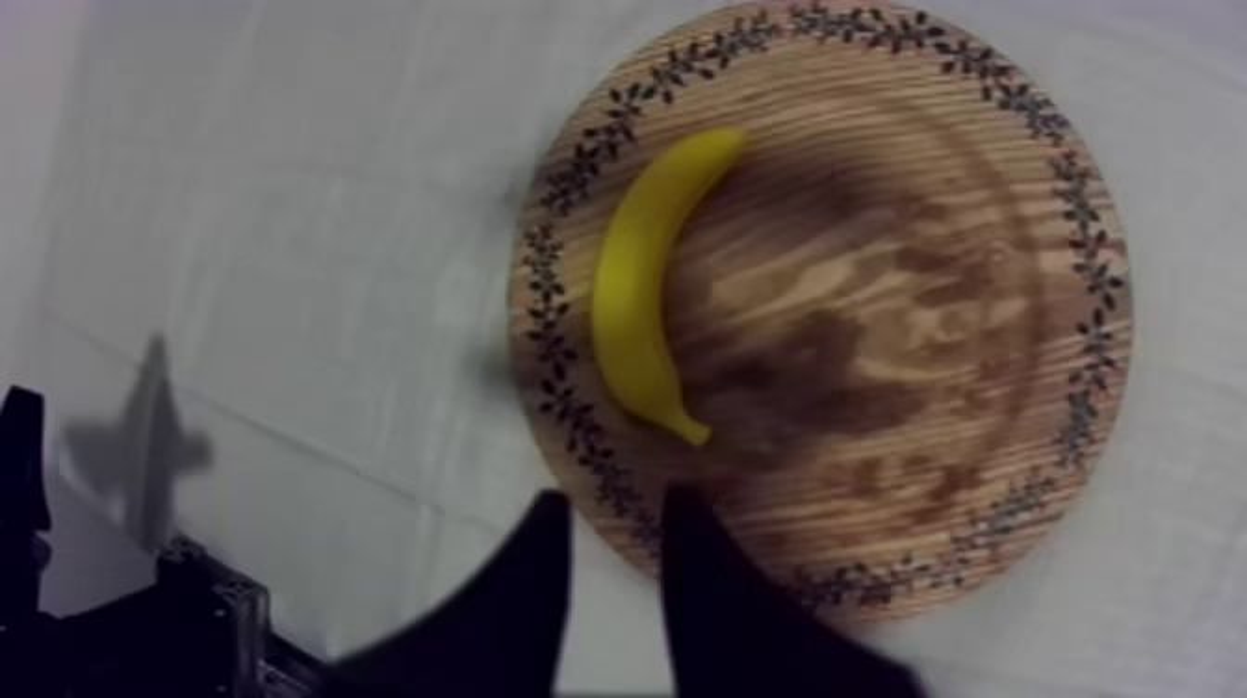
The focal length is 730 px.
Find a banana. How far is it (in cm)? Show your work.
Position in the image: (685, 171)
Edge pixels: (645, 418), (676, 143)
Size in pixels = √((676 − 645)² + (418 − 143)²) = 277 px
Actual size ≈ 12.8 cm
Distance = focal length × actual size / size in pixels = 730 × 12.8 / 277 = 33.7 cm
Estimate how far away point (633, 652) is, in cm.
36.2
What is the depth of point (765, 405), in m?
0.341
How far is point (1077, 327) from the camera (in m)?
0.298
